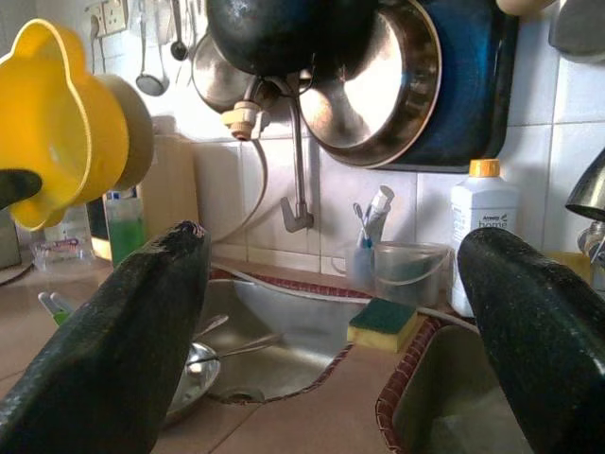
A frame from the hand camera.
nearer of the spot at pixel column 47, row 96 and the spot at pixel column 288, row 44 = spot at pixel column 47, row 96
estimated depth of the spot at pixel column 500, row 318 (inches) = 3
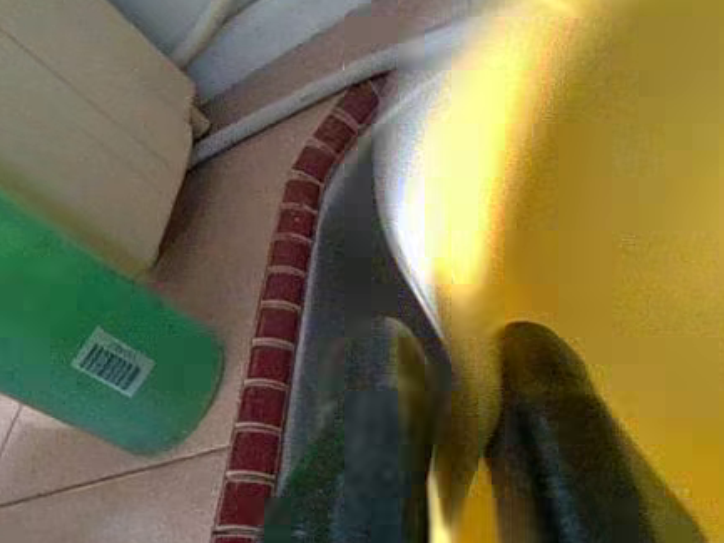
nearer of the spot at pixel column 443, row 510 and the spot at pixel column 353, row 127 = spot at pixel column 443, row 510
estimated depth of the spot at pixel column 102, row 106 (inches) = 13
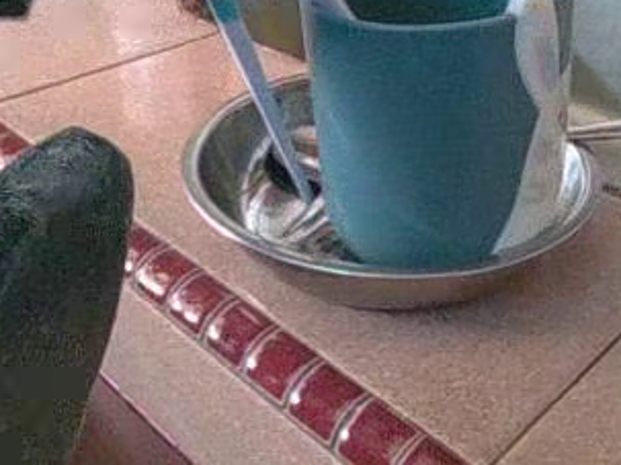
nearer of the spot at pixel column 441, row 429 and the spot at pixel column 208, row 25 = spot at pixel column 441, row 429
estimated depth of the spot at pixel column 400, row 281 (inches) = 10
